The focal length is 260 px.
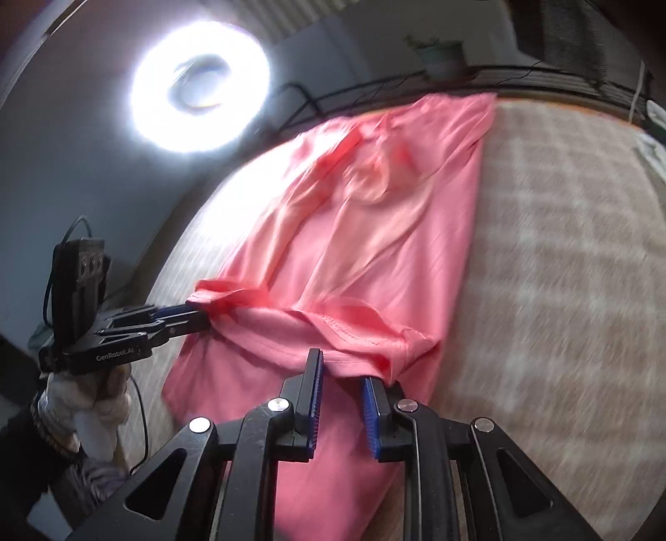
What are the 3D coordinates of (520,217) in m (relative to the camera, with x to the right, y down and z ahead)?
(0.124, -0.048, 0.134)

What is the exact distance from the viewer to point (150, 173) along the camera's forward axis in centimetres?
155.1

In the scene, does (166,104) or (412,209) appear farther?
(166,104)

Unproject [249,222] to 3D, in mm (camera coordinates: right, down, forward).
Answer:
(-113, -87, 312)

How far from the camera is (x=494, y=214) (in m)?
0.146

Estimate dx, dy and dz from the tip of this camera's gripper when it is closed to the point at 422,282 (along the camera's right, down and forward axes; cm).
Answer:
(5.0, -4.0, 1.7)

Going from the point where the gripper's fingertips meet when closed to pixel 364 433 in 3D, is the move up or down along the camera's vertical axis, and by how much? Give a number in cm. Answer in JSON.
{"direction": "down", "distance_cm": 3.9}

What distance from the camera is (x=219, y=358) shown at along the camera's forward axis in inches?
7.85

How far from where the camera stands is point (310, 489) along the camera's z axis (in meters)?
0.110

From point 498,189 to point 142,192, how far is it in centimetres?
234.7

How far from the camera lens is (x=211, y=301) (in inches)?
8.42

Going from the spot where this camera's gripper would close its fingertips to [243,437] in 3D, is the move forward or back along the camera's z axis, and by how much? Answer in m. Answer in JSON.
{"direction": "back", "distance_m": 0.068}

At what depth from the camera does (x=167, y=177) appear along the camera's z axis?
1690 mm

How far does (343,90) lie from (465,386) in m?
1.030

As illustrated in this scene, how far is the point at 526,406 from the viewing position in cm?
8.8

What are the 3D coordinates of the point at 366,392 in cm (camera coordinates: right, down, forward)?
(1.2, 4.1, 9.4)

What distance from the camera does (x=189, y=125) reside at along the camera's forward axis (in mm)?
367

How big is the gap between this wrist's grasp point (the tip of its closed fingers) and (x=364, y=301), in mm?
44

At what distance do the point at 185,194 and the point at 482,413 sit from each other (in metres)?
2.449

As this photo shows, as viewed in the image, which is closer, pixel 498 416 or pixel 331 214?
pixel 498 416

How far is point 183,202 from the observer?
188.1 centimetres

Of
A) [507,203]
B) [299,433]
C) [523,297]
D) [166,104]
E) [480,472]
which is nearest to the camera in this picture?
[480,472]

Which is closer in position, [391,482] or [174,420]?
[391,482]

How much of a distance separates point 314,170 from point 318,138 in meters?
0.128

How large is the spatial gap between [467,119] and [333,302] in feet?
0.785

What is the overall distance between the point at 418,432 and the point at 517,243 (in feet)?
0.428

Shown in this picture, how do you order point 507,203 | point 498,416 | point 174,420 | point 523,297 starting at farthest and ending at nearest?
point 174,420 → point 507,203 → point 523,297 → point 498,416
